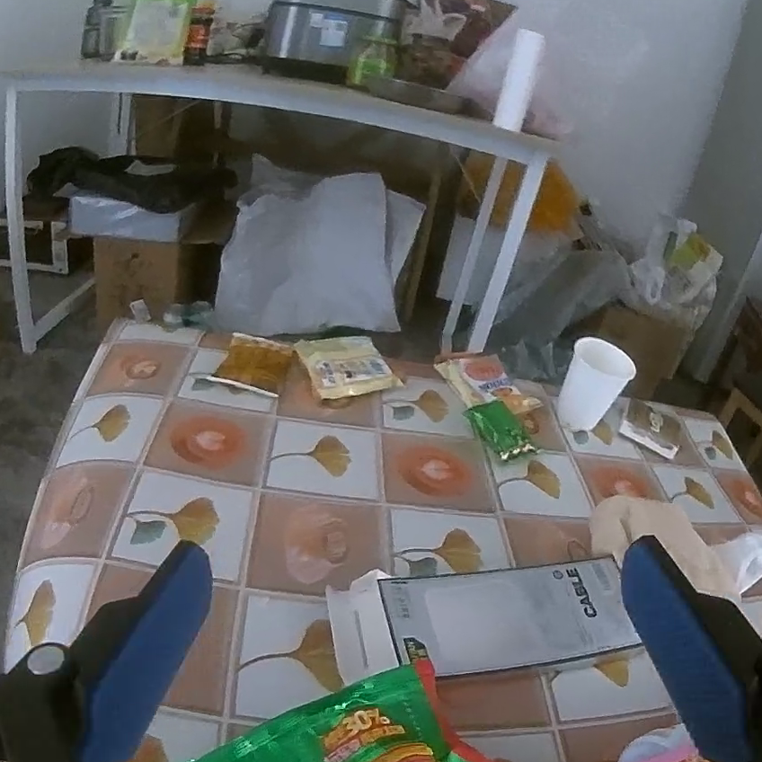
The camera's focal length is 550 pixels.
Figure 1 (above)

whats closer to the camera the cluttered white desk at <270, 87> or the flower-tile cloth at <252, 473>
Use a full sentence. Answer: Checking the cluttered white desk at <270, 87> against the flower-tile cloth at <252, 473>, the one with less depth is the flower-tile cloth.
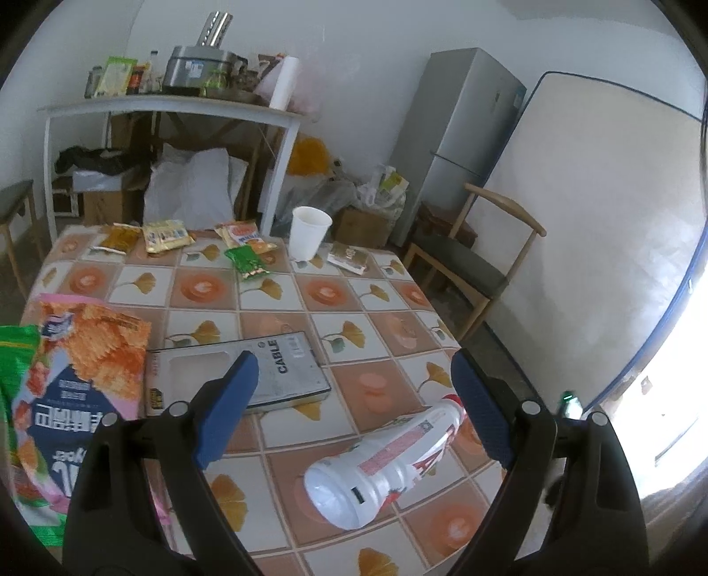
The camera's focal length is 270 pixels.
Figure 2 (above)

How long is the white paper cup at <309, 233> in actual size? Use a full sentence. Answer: Judging from the image, the white paper cup at <309, 233> is about 4.1 inches long.
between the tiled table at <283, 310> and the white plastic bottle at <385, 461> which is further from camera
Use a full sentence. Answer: Of the tiled table at <283, 310> and the white plastic bottle at <385, 461>, the more distant from the viewpoint is the tiled table.
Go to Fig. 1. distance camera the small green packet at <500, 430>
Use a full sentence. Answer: The distance from the camera to the small green packet at <500, 430> is 20.6 inches.
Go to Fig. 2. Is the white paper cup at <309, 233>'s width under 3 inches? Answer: yes
